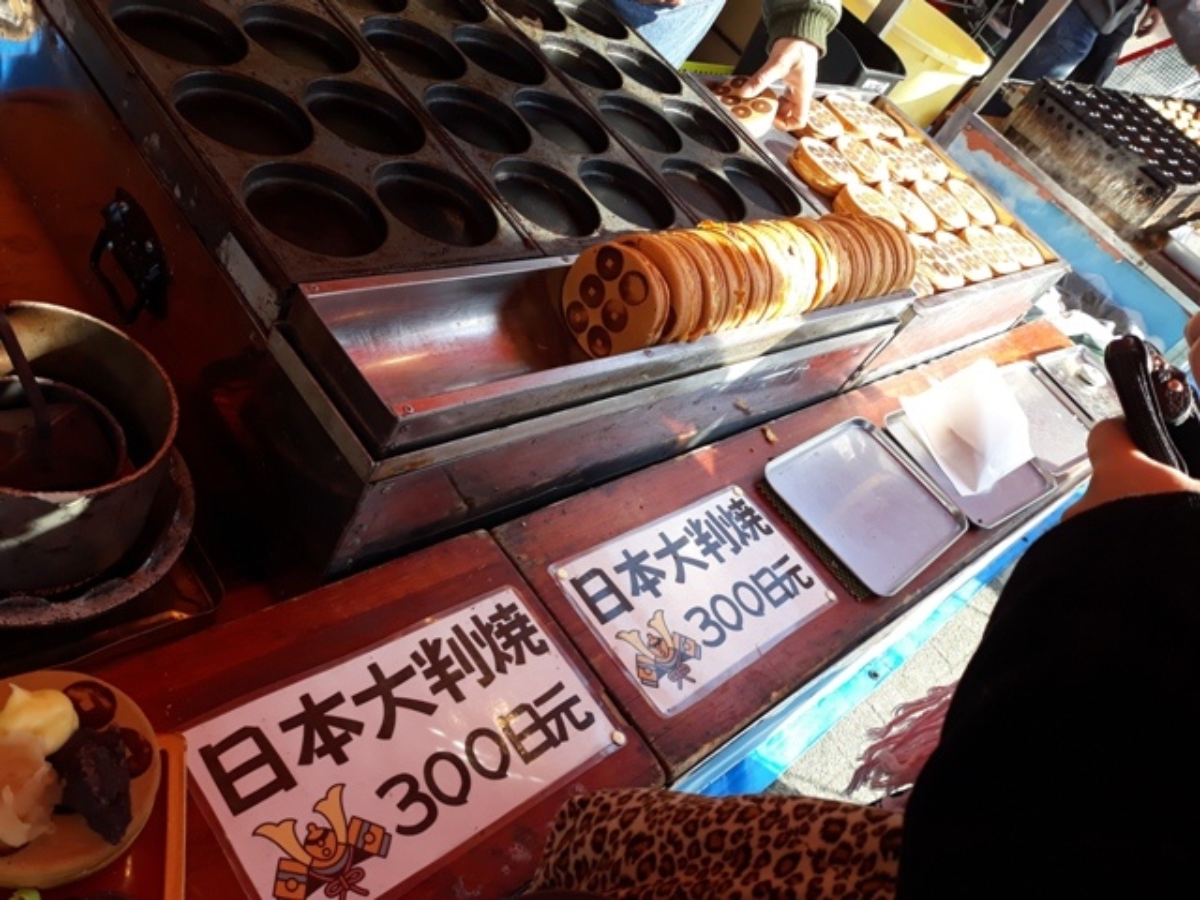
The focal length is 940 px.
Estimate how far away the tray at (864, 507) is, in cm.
108.7
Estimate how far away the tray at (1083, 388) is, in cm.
166.4
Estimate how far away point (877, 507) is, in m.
1.077
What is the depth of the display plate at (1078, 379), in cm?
166.4
